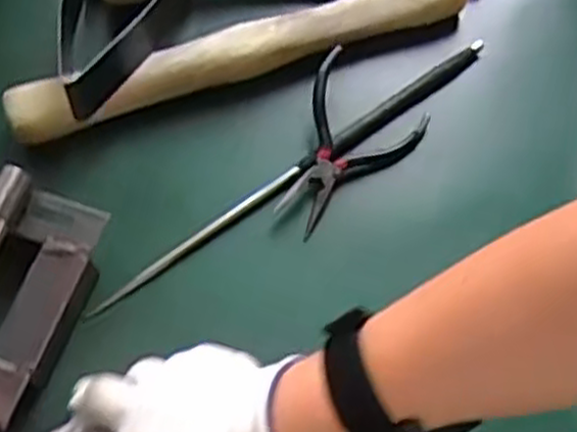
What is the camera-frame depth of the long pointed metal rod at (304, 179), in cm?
52.3
